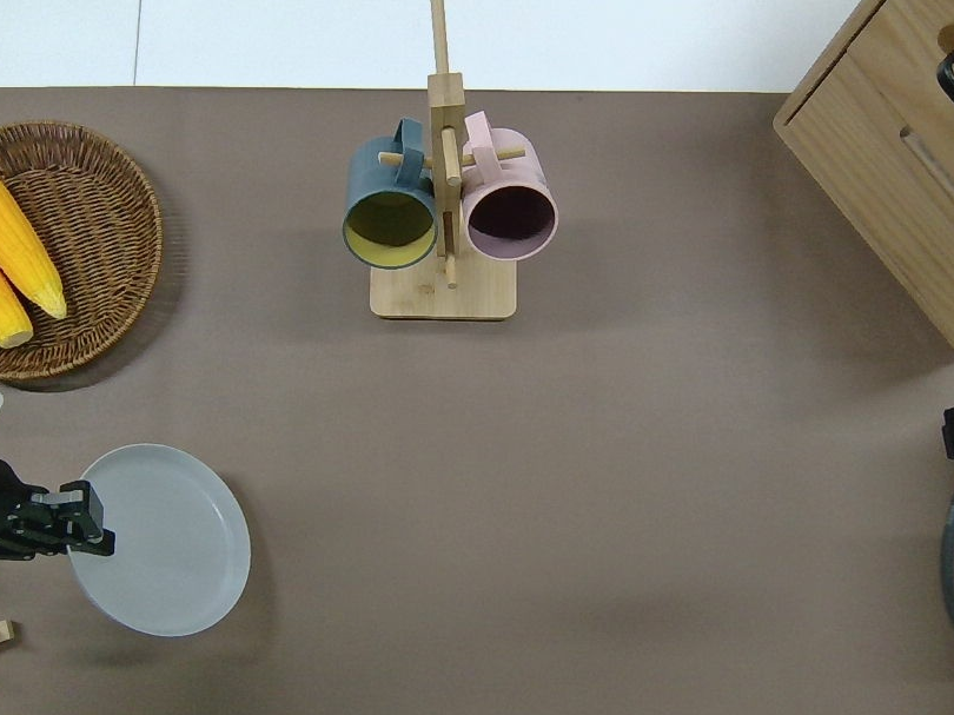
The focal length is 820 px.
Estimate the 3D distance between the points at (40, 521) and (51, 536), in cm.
2.1
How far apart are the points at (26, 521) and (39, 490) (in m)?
0.026
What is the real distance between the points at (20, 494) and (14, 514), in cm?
1.9
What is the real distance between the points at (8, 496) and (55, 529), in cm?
7.1
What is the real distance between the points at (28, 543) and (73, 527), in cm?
3.5
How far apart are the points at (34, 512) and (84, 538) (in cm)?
6.5
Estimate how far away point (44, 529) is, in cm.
64.7
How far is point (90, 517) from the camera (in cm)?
64.8
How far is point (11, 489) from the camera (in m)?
0.607
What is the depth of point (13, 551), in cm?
67.9
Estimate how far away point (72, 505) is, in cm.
63.3
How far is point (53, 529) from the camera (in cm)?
66.6
